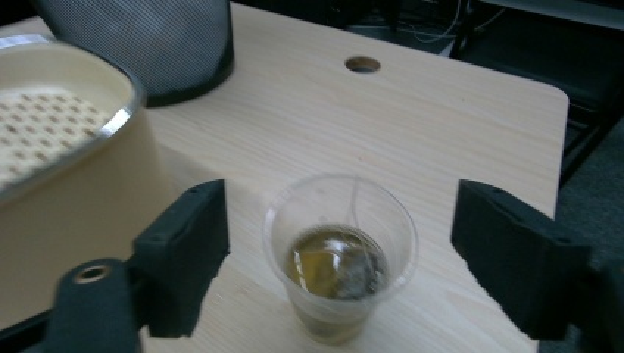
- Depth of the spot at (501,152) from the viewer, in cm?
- The camera is 32.0 centimeters from the spot at (501,152).
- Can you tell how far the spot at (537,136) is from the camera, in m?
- It's 0.339 meters away.
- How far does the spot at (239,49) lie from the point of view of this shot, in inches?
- Estimated at 18.5 inches.
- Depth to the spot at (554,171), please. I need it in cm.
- The camera is 30.3 centimeters from the spot at (554,171).
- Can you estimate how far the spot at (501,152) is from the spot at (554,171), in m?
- It's about 0.048 meters.
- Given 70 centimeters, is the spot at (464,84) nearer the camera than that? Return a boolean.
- True
